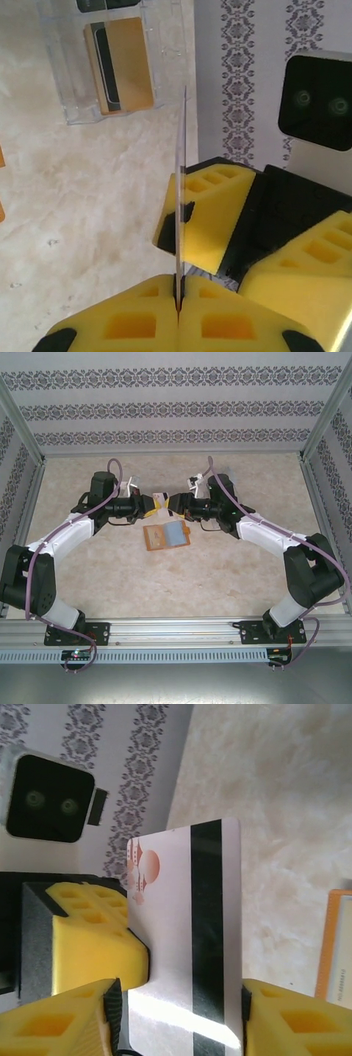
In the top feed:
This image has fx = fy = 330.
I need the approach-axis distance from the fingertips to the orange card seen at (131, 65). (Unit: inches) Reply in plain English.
Along where the gripper points, the separation between its tips and the orange card seen at (131, 65) is 10.7 inches.
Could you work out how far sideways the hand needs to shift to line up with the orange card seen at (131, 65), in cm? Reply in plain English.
The off-center distance of the orange card seen at (131, 65) from the gripper centerline is 4.8 centimeters to the left.
